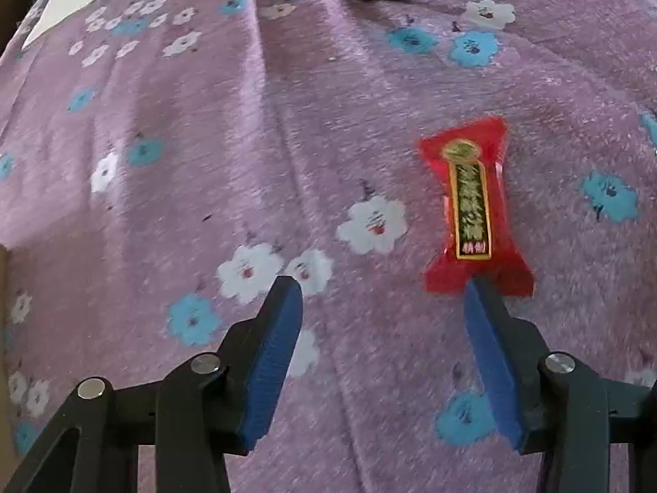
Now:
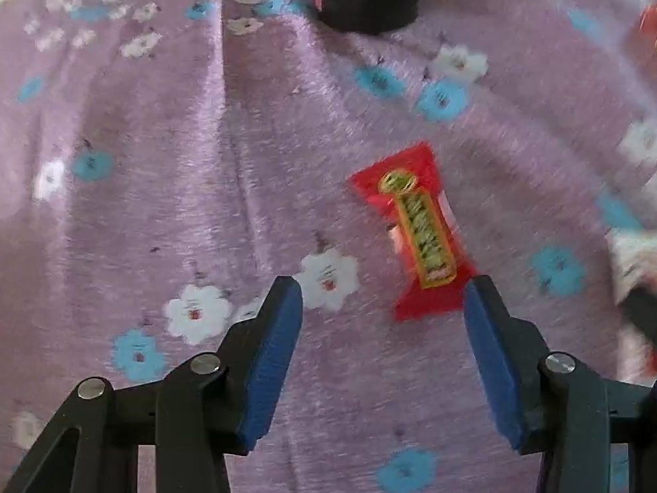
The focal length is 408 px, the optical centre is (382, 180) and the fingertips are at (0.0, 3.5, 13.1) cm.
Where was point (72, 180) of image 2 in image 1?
[126, 168]
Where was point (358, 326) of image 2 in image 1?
[409, 268]
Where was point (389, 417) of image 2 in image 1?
[445, 359]
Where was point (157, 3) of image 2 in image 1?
[193, 7]
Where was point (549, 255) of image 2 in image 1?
[598, 182]
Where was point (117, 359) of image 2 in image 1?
[173, 326]
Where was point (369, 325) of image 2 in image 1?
[420, 266]
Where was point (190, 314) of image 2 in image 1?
[243, 273]
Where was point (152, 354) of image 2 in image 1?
[205, 317]
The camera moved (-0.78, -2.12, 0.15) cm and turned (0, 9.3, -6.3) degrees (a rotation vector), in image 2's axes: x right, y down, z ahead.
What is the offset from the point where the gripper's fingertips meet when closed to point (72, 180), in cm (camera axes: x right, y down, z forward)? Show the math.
Same point in image 1: (126, 168)
Lens distortion: too large to triangulate
Depth by eye ≈ 15.2 cm
Right of the camera ≈ -14.7 cm
Down from the camera ≈ 0.0 cm
Offset = (right, down, depth) − fingertips = (-14.7, 0.0, 15.2) − (0.0, 3.5, 13.1) = (-14.7, -3.5, 2.1) cm
If I closed now, would that point be between the fingertips? no
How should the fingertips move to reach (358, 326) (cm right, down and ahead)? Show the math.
Same point in image 1: (409, 268)
Lens distortion: too large to triangulate
Depth by eye ≈ 13.3 cm
Right of the camera ≈ -0.8 cm
Down from the camera ≈ 5.0 cm
Offset = (right, down, depth) − fingertips = (-0.8, 5.0, 13.3) − (0.0, 3.5, 13.1) = (-0.8, 1.5, 0.2) cm
If I closed now, would that point be between the fingertips? maybe
